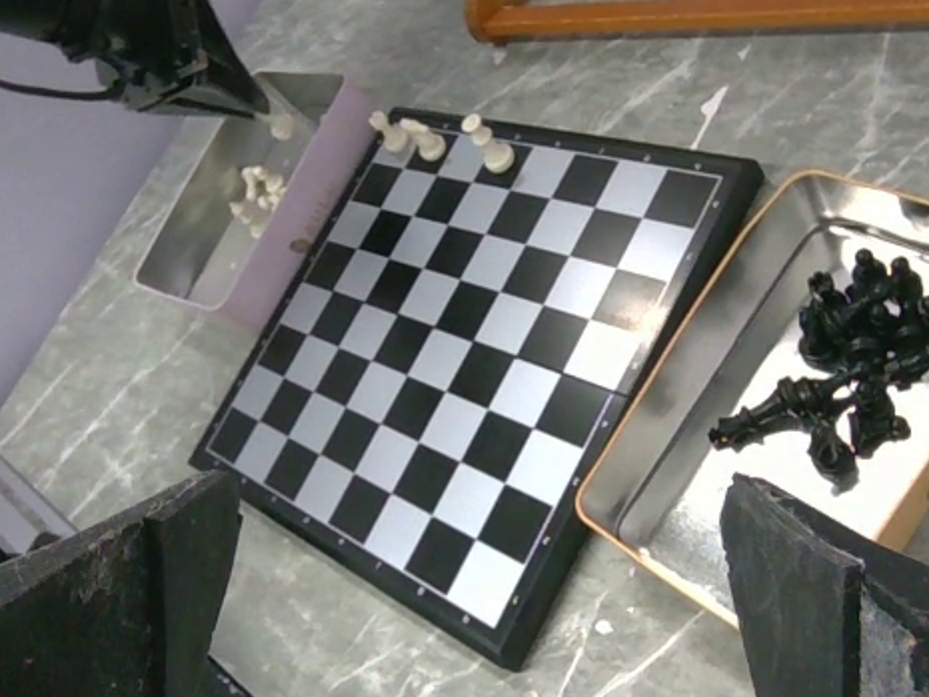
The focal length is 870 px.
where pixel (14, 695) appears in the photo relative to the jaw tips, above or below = below
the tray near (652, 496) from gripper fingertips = 27.7cm
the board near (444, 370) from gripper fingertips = 34.4cm
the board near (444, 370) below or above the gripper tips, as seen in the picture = above
